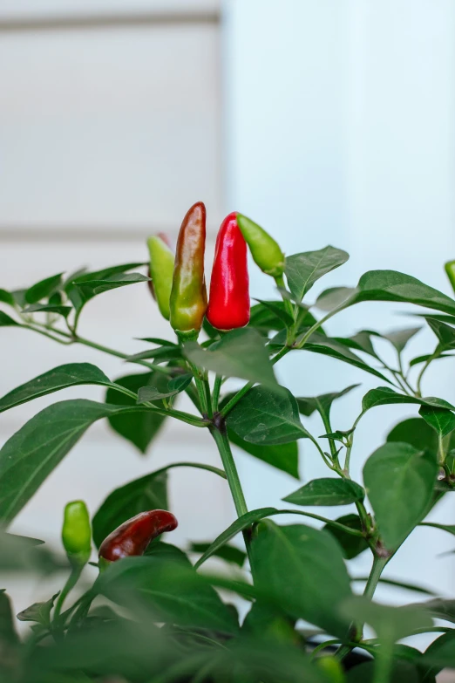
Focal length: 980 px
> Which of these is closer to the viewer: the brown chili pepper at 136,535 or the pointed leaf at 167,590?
The pointed leaf, by the look of it.
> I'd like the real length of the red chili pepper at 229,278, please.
It's about 43 millimeters long.
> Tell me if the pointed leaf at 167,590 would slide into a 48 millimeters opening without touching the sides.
yes
